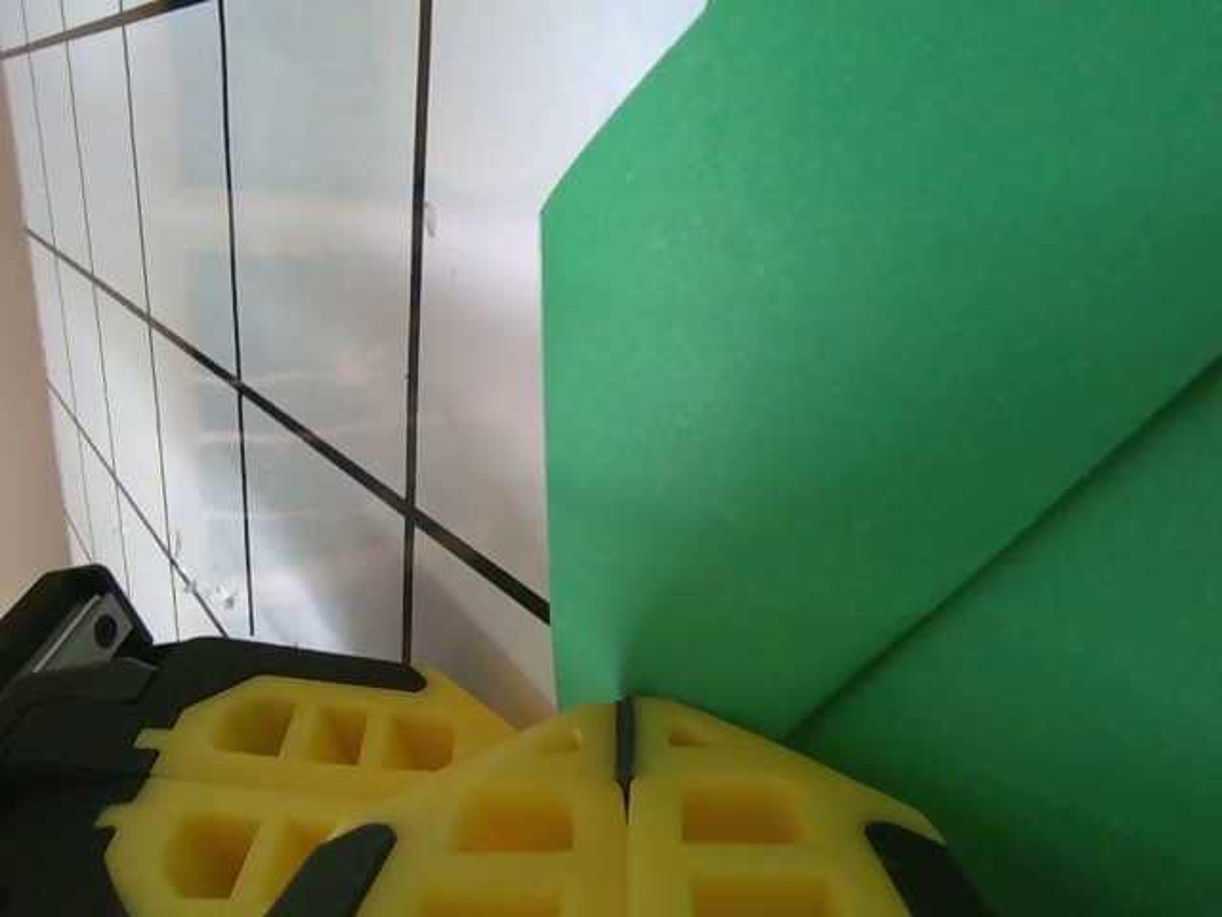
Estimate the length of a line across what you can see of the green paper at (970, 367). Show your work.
Physical span ~ 6.5 cm
Opposite edges: (545, 367), (1201, 367)
Span in pixels = 1201 - 545 = 656 px
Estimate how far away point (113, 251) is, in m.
0.311
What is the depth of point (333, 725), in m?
0.116
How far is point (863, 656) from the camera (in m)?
0.071
